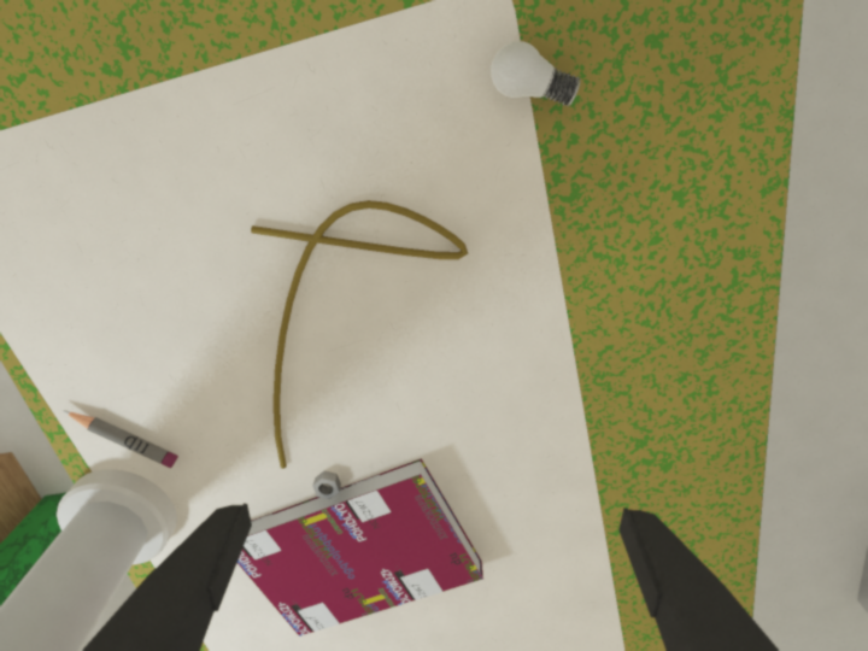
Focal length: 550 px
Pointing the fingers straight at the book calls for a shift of six centimetres left and twenty-nine centimetres down.
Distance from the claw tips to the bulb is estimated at twenty-six centimetres.
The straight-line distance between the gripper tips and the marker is forty centimetres.
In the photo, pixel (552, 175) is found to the right of the gripper.
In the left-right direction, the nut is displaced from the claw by nine centimetres left.
